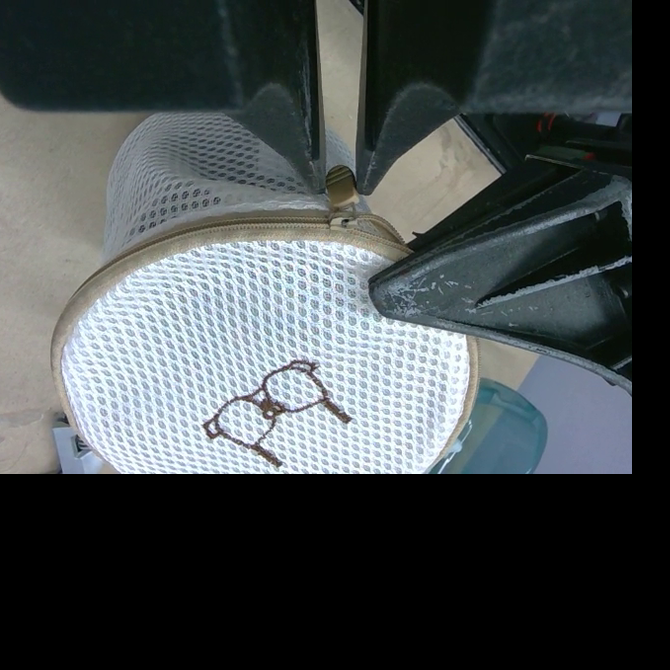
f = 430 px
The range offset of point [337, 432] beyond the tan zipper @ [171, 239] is 1.2 in.
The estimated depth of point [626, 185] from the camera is 4.4 in.
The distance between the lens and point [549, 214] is 4.8 in.
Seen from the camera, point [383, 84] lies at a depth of 2.5 in.
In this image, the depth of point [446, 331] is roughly 6.0 in.
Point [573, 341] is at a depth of 5.6 in.
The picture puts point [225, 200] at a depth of 5.9 in.
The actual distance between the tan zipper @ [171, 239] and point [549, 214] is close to 4.6 in.
